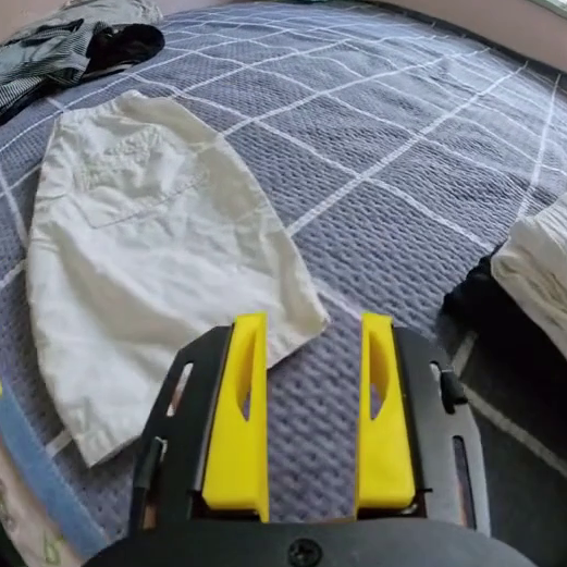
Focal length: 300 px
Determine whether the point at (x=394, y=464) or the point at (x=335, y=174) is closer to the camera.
point at (x=394, y=464)
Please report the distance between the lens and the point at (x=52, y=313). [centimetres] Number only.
20
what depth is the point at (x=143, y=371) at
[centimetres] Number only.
19
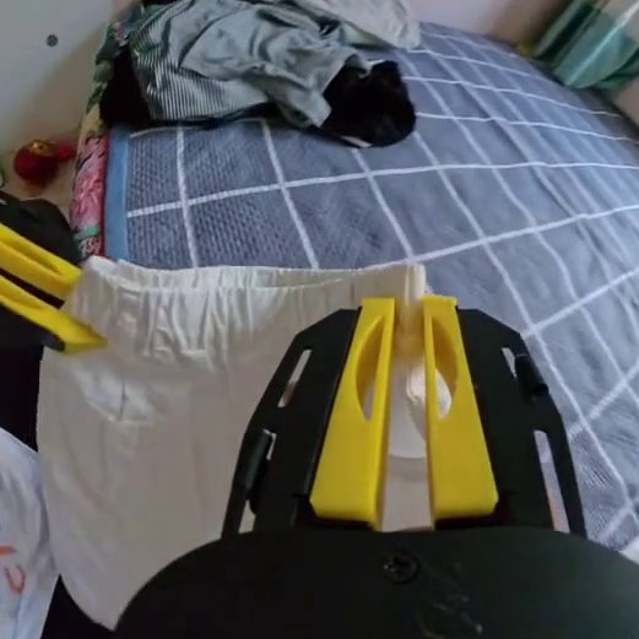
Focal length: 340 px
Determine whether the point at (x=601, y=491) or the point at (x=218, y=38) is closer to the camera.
point at (x=601, y=491)
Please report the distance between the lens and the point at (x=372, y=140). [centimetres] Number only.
58
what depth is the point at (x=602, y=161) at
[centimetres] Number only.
78
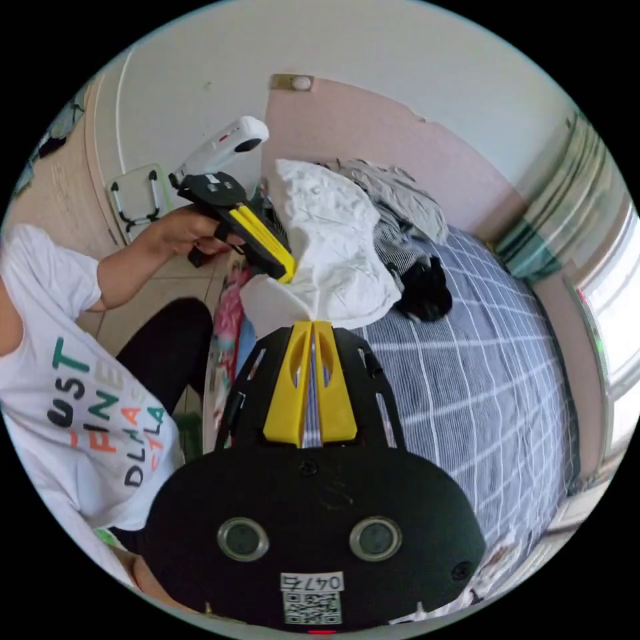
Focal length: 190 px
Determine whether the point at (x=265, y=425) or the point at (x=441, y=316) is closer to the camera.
point at (x=265, y=425)
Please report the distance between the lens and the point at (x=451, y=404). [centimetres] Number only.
39
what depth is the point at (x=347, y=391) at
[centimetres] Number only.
7
